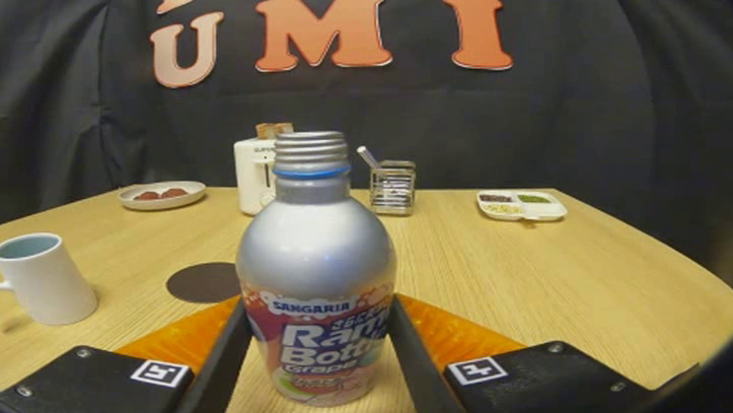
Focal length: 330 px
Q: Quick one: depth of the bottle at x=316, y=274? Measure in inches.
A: I'd estimate 4.2in.
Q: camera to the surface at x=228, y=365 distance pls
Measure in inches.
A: Close to 3.9in.
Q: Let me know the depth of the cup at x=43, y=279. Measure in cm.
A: Close to 15.8cm.
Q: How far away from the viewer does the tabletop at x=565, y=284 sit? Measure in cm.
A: It's about 29.2cm away.
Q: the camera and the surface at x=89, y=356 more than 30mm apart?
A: Yes
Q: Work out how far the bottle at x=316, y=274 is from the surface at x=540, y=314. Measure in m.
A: About 0.238m apart.
